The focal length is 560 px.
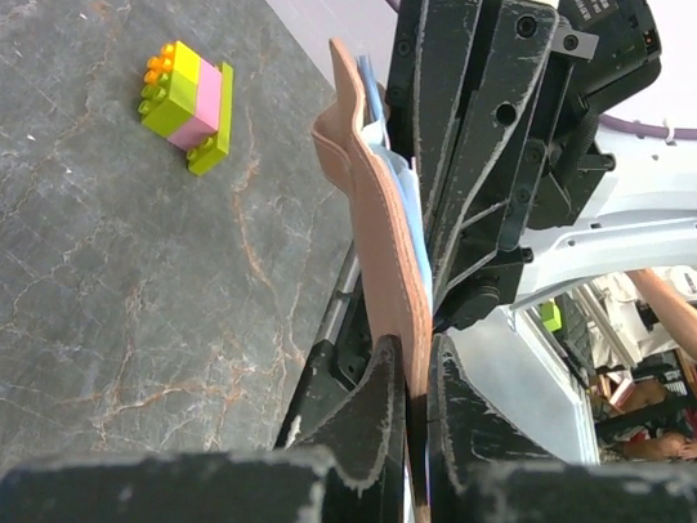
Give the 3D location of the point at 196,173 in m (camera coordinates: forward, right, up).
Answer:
(0.415, -0.106, 0.062)

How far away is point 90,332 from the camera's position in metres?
0.300

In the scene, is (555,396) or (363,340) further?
(555,396)

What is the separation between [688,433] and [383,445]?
3.839m

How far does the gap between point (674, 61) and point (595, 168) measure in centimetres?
40.2

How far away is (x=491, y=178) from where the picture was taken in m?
0.224

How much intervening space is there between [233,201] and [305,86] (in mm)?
239

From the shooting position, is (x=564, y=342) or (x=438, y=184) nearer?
(x=438, y=184)

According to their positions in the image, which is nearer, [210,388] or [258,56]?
[210,388]

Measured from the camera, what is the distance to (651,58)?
0.271 m

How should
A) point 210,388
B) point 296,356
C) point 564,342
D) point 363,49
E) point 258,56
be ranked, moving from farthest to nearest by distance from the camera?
point 564,342
point 363,49
point 258,56
point 296,356
point 210,388

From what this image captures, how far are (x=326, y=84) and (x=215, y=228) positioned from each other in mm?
325

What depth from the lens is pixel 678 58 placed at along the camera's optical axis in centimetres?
60.7

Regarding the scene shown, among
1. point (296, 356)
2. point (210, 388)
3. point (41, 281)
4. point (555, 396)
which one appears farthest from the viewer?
point (555, 396)

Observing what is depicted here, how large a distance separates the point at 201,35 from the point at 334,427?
48.8 cm

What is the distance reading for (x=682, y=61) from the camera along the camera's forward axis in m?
0.609

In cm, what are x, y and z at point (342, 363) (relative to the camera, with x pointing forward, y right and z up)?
(43.3, -0.4, -7.9)

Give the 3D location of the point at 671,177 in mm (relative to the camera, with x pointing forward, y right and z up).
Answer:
(354, 220, 58)

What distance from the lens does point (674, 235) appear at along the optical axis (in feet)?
1.347

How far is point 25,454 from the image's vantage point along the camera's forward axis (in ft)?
0.826

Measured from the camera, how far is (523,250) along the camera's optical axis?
41.5 cm

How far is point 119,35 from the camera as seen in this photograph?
42.1 centimetres
